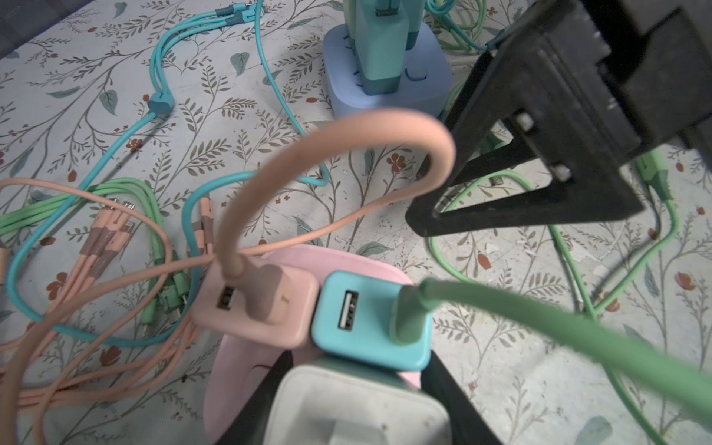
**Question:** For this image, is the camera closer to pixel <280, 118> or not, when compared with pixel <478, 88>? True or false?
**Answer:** false

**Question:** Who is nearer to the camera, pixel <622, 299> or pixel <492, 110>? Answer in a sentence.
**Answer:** Between pixel <622, 299> and pixel <492, 110>, the lens is nearest to pixel <492, 110>.

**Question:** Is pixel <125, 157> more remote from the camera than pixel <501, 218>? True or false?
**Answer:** true

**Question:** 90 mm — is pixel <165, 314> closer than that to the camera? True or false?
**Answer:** false

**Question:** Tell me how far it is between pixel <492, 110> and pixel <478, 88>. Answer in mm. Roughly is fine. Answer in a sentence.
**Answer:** Pixel <492, 110> and pixel <478, 88> sit about 9 mm from each other.

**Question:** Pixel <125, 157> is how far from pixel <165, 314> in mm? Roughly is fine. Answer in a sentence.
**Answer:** The distance from pixel <165, 314> to pixel <125, 157> is 132 mm.

